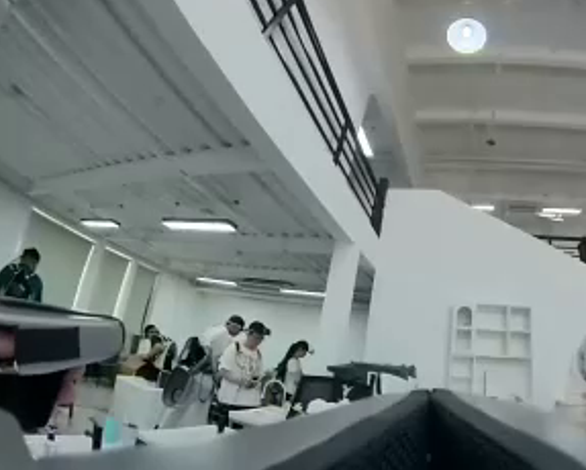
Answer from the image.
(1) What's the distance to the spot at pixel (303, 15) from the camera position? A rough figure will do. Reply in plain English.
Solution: The camera is 2.6 m from the spot at pixel (303, 15).
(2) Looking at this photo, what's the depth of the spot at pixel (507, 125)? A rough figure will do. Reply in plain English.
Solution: 5.7 m.
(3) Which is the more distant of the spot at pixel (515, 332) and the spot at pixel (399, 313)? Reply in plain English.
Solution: The spot at pixel (399, 313) sits farther back.
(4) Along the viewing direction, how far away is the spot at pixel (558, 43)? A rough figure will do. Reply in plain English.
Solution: Maybe 3.6 m.
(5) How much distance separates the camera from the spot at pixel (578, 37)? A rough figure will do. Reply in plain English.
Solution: Around 3.3 m.
